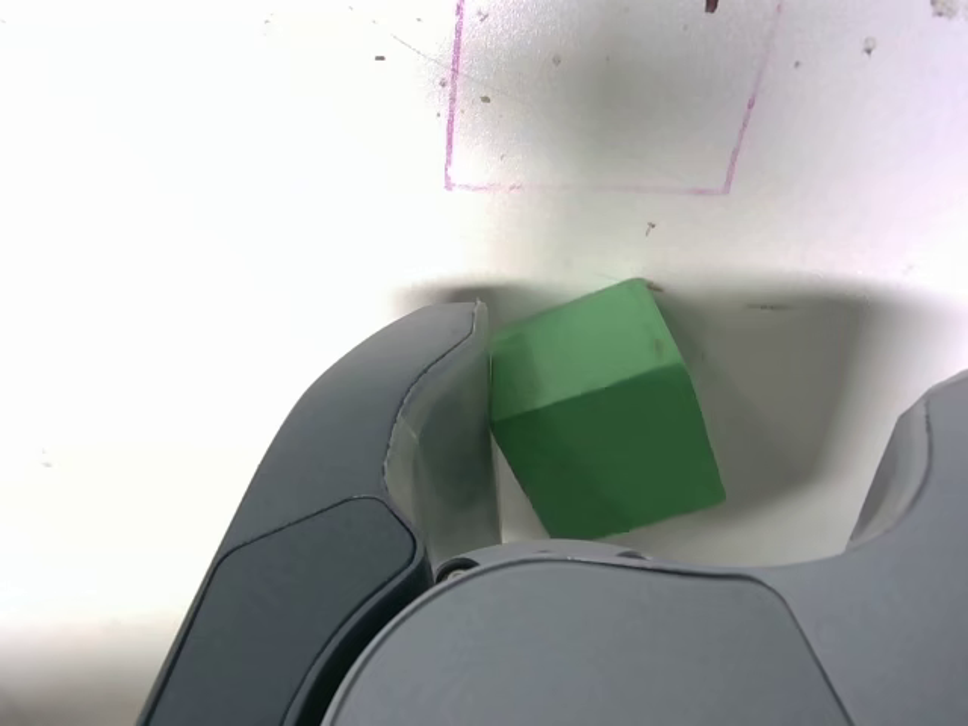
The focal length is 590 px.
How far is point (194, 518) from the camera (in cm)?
19.2
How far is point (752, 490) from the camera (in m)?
0.18
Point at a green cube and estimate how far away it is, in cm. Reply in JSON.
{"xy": [607, 415], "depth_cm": 12.0}
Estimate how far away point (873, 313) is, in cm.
14.4
